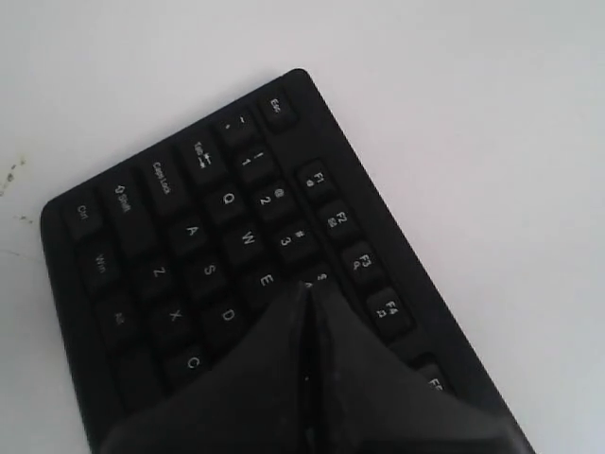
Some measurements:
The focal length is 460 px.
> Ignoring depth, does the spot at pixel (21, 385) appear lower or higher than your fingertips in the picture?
The spot at pixel (21, 385) is lower in the picture.
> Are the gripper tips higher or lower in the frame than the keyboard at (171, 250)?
The gripper tips are lower in the frame.
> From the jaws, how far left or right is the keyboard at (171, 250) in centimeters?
Roughly 5.5 cm to the left for the keyboard.
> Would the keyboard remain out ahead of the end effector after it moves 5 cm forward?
Yes.
